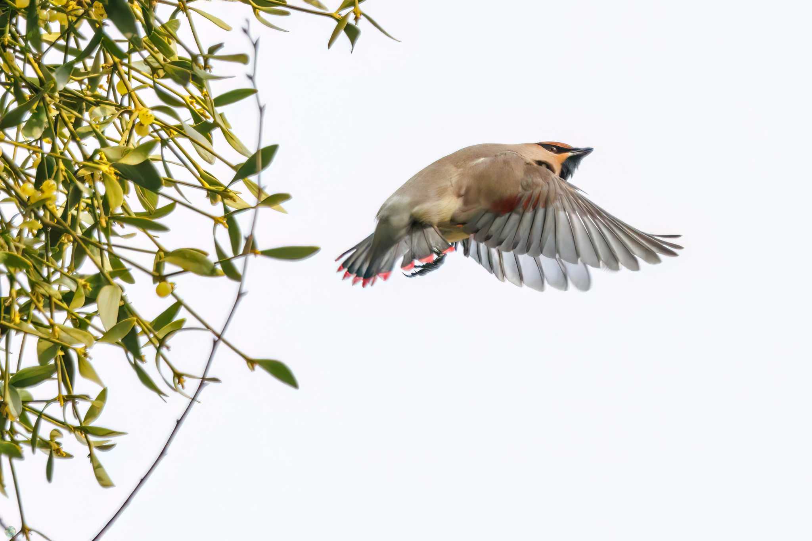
Input: Along whichever side is longest, how long is the green leaf seen at (291, 252)? Measure in millimeters. No need to be exact. Answer in JSON.
Output: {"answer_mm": 37}
Input: What distance separates the green leaf seen at (291, 252) from the camera? Measure in millimeters. No need to be exact. Answer in JSON.
Output: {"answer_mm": 818}
Input: What gripper opening do I need for the green leaf seen at (291, 252)? Measure in millimeters. No need to be exact. Answer in JSON.
Output: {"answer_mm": 8}
